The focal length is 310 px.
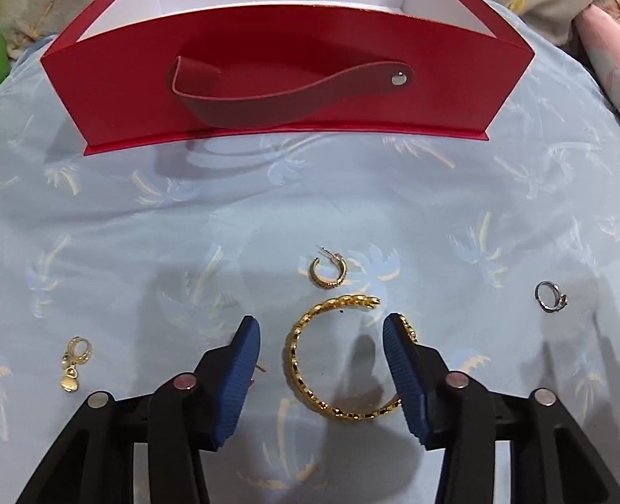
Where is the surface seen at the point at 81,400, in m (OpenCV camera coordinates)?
(-0.114, 0.075, 0.110)

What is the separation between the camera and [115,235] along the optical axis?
0.155 meters

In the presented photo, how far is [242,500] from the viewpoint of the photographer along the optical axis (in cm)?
9.9

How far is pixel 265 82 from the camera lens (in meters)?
0.164

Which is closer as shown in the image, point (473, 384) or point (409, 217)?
point (473, 384)

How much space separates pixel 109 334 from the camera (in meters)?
0.128

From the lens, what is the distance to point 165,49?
131mm

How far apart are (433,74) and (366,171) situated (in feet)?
0.261

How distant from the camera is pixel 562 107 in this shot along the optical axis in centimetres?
28.5

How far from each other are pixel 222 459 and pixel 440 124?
25.2 cm

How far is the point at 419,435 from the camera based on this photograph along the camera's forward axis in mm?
68

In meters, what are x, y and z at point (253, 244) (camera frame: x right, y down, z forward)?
(-0.029, -0.004, 0.158)

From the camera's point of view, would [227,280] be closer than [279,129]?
Yes

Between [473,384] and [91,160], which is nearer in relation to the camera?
[473,384]

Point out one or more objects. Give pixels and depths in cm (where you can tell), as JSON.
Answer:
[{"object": "blue palm-print cloth", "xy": [420, 225], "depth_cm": 17.1}, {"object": "red box", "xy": [289, 64], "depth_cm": 15.4}, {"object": "gold bangle", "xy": [337, 362]}, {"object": "gold drop earring", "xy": [74, 364], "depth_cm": 11.7}, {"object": "small gold hoop earring", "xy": [328, 271]}]

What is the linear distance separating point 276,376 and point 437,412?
3.05 inches

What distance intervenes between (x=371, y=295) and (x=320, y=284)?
2.5cm

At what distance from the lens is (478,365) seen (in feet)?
0.435
